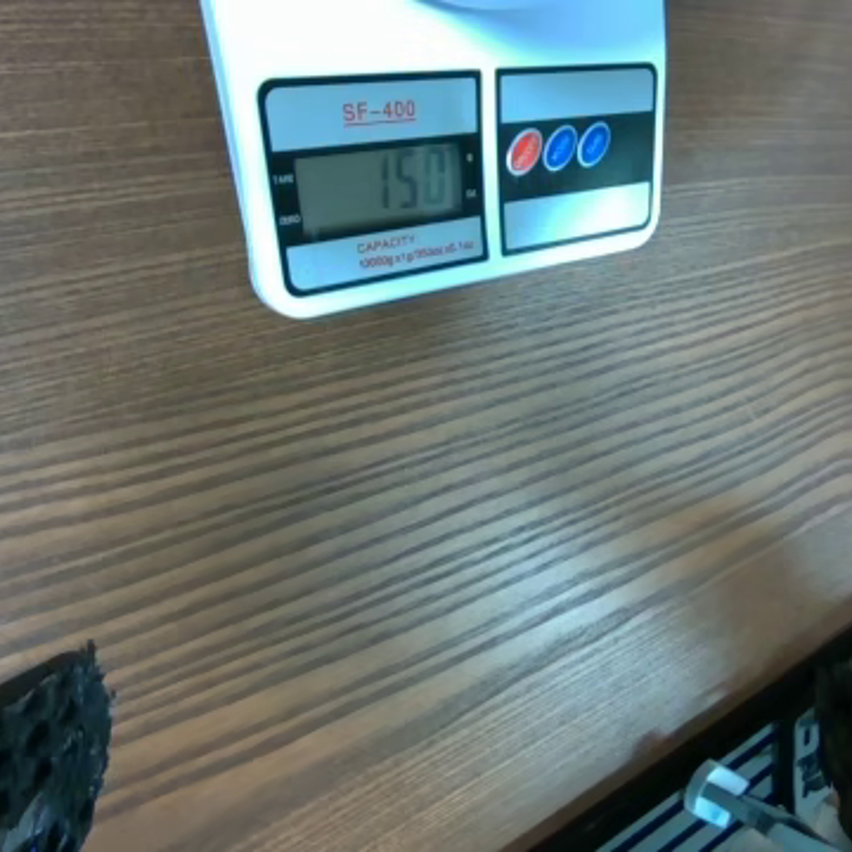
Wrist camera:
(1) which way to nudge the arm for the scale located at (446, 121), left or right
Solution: left
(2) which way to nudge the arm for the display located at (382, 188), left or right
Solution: left
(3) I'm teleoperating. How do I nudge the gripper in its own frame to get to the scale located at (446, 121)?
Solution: left: 1.0 cm / up: 5.4 cm / forward: 16.5 cm
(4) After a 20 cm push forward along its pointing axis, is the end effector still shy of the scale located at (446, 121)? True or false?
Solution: false
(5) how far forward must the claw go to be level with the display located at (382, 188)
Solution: 15.1 cm
